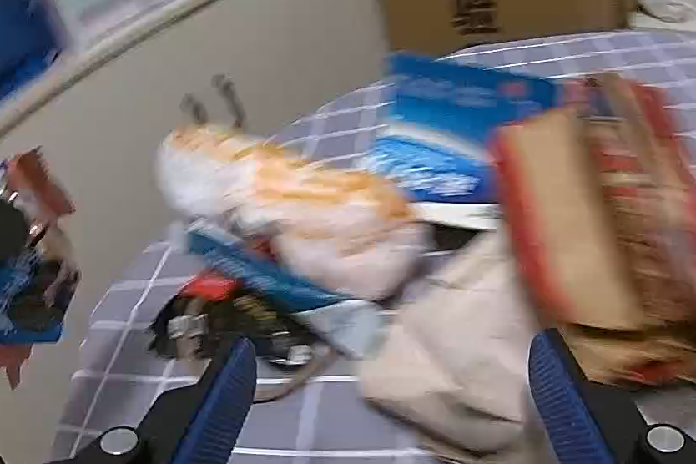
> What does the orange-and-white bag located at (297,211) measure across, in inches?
2
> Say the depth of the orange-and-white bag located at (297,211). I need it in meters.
0.21
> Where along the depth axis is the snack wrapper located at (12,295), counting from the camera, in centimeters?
14
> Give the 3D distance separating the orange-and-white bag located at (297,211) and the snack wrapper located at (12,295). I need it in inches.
5
